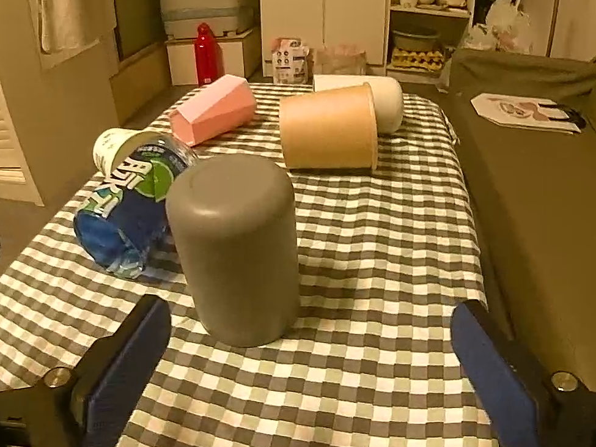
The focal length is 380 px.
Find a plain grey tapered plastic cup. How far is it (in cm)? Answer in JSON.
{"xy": [232, 205], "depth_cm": 17.4}
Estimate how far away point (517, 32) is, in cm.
171.3
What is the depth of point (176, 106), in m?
0.531
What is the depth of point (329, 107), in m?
0.338
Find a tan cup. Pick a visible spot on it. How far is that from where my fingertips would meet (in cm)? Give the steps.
Where the fingertips would meet: pixel (315, 299), depth ≈ 12.9 cm
Tan cup: pixel (327, 128), depth ≈ 33.7 cm
Ahead = object depth - fingertip depth = 33.7 - 12.9 = 20.8 cm
Right of the fingertips ≈ 1.3 cm
Down from the fingertips ≈ -9.7 cm
Distance = √(ahead² + right² + down²) = √(20.8² + 1.3² + (-9.7)²) = 23.0 cm
